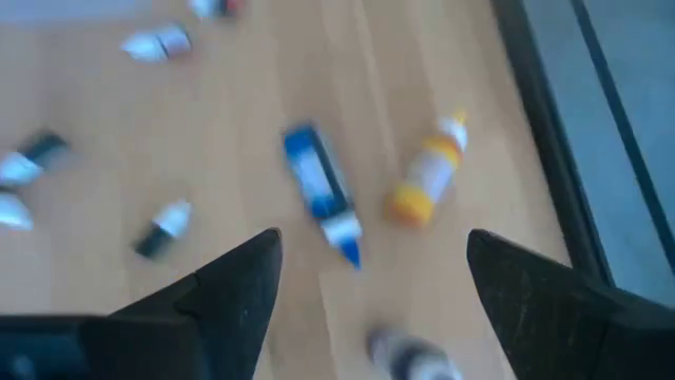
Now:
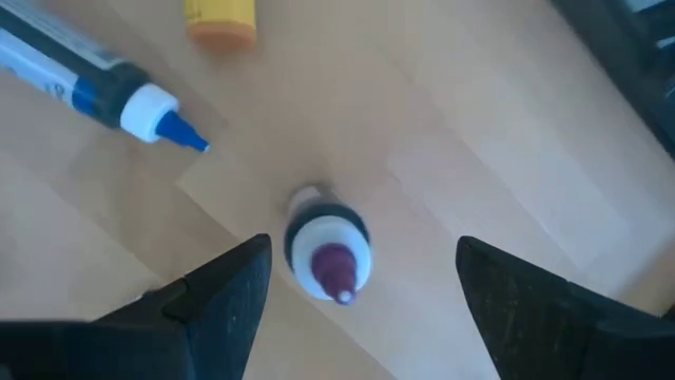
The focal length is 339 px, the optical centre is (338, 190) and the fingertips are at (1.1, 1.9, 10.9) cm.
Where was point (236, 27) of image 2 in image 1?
[413, 212]
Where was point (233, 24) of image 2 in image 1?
[412, 209]
